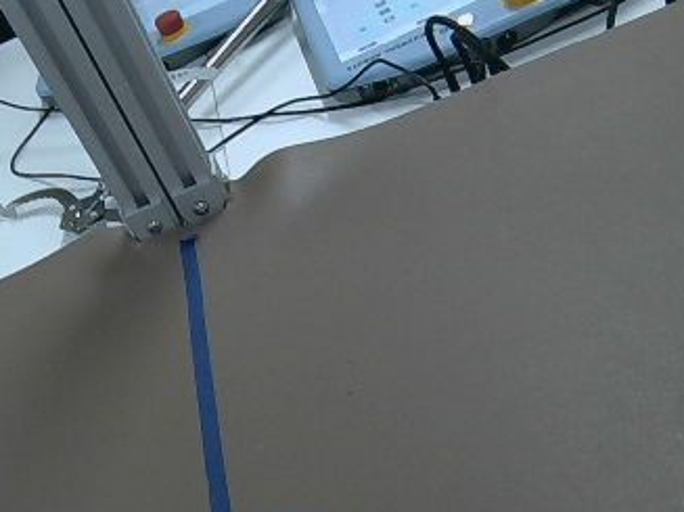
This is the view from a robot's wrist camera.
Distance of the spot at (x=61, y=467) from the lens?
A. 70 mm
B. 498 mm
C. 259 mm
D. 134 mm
B
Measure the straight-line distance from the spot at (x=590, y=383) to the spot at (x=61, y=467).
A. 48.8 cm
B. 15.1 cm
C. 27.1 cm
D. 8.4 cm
C
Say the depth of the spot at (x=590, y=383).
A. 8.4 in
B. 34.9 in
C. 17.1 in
C
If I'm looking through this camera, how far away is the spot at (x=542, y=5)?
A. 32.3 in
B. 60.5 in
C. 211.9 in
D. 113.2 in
A
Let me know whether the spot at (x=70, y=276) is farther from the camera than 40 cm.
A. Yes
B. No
A
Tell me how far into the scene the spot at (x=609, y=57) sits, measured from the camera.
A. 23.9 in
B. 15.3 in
A
